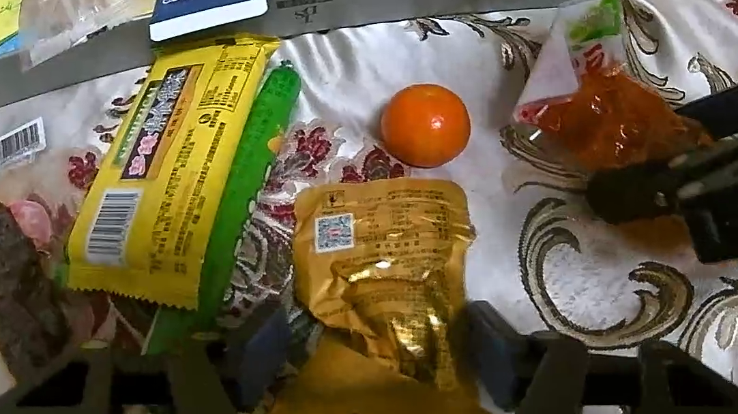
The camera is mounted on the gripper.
Q1. To line the barcode at (x=106, y=244) up vertically with the gold foil packet at (x=378, y=250) in the picture, must the barcode at (x=106, y=244) slide to the right?
A1. yes

Q2. If someone looked at this image through the back of the sheet, on which side of the gold foil packet at (x=378, y=250) would they see the barcode at (x=106, y=244), left or right?
A2. right

